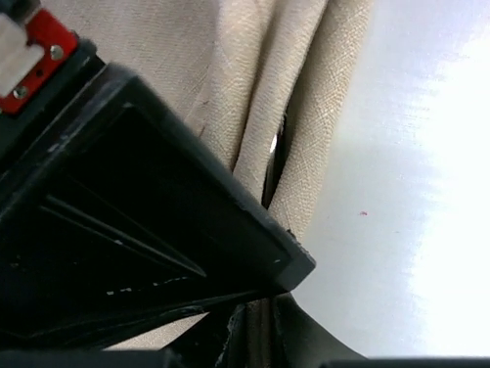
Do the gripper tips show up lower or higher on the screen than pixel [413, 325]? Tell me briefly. The gripper tips are higher in the frame.
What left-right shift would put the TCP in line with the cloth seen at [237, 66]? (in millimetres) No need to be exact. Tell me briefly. 6mm left to line up with the cloth.
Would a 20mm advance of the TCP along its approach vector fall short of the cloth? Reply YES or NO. YES
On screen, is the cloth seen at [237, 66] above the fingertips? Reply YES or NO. YES.
